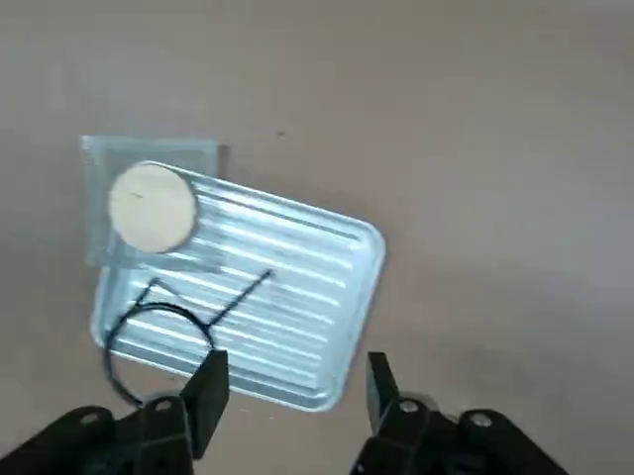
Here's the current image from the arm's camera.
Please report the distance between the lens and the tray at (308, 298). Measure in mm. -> Roughly 380 mm from the viewpoint.
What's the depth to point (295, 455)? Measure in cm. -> It's about 40.2 cm away.
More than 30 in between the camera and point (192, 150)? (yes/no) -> no
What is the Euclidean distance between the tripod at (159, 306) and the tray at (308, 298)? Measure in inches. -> 5.9 in
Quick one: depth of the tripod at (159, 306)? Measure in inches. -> Depth: 15.1 in.
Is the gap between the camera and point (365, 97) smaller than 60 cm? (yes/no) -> yes
